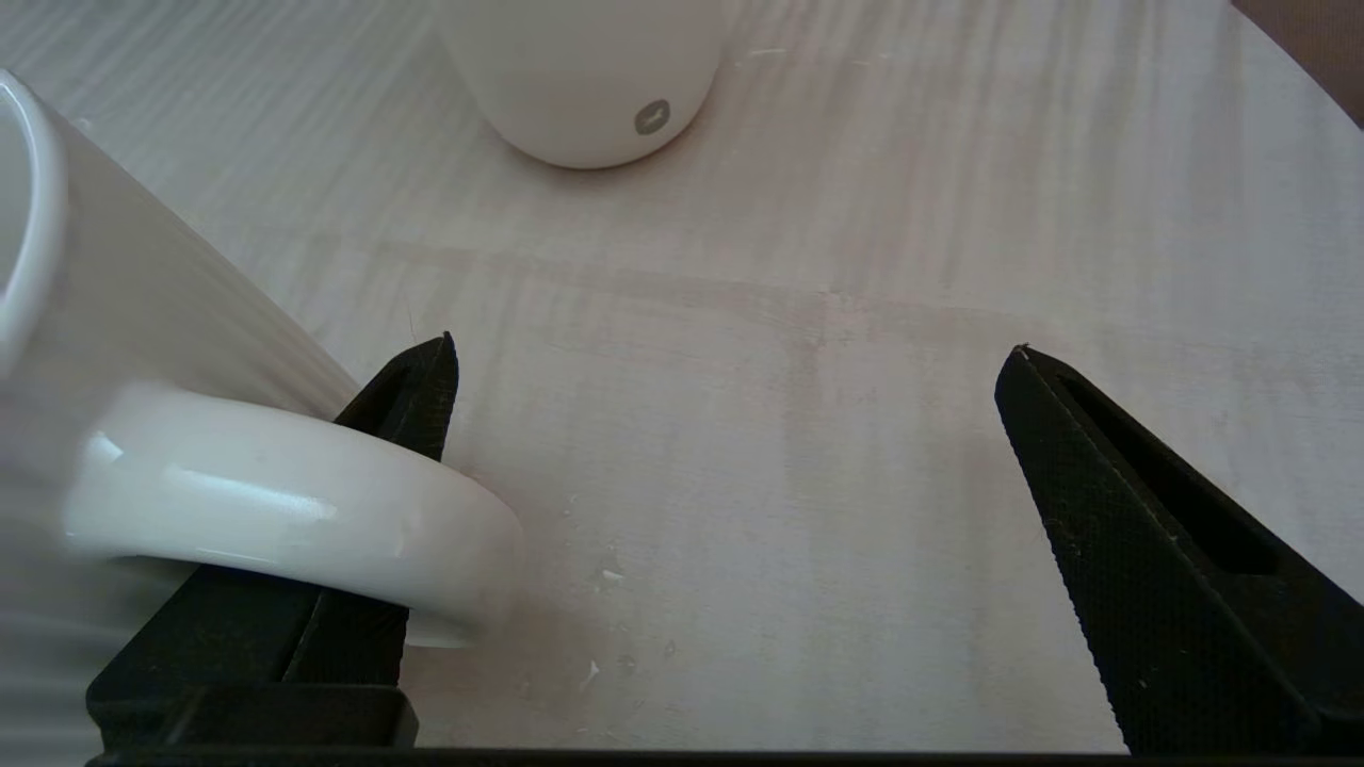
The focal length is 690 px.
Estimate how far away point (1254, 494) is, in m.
0.137
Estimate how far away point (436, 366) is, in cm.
10.2
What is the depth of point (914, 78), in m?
0.195
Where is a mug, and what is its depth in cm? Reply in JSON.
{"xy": [584, 70], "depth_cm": 15.4}
